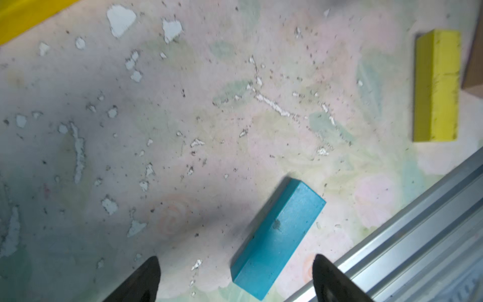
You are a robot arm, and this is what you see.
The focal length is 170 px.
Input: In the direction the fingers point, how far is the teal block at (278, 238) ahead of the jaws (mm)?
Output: 30 millimetres
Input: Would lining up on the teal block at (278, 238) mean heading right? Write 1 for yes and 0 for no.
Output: 1
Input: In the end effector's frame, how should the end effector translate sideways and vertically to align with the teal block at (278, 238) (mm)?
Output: 33 millimetres right, then 21 millimetres down
